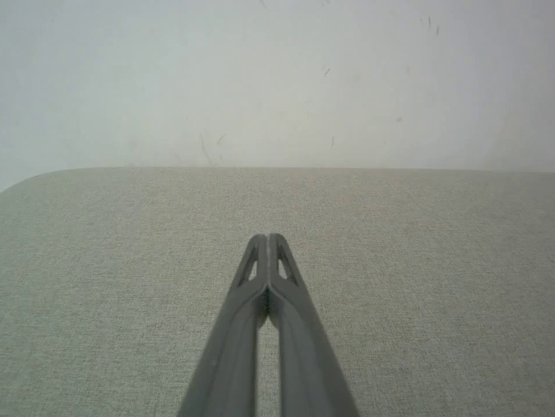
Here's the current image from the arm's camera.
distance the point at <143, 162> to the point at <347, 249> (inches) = 20.4
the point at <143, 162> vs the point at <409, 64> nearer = point at <409, 64>
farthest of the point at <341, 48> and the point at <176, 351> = point at <341, 48>
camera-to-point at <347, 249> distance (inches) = 10.9
